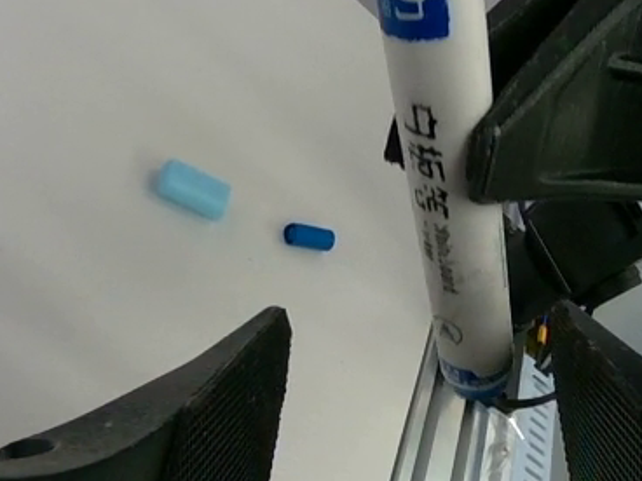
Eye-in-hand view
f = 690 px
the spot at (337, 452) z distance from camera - 39.5 centimetres
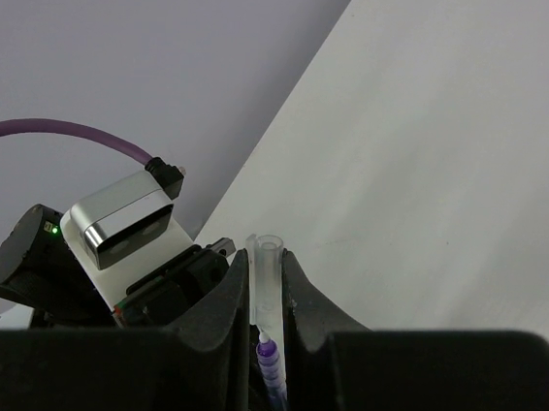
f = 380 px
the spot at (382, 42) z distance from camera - 56.8 centimetres
